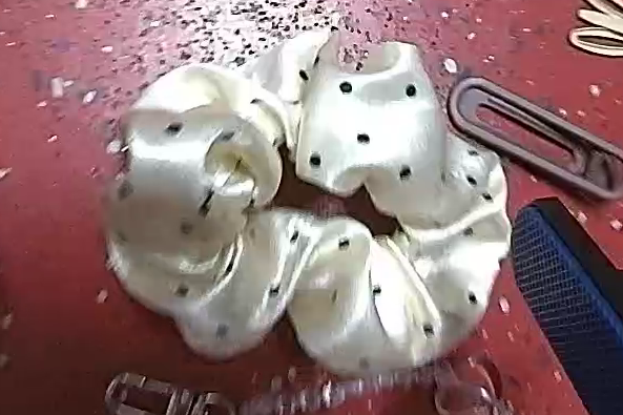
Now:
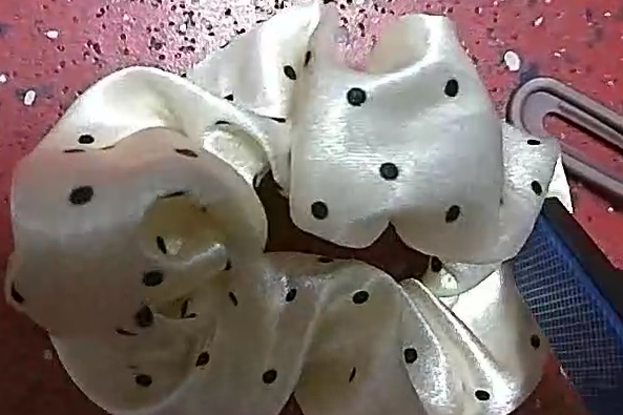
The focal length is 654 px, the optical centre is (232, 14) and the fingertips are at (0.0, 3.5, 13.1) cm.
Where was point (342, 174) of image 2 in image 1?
[332, 139]
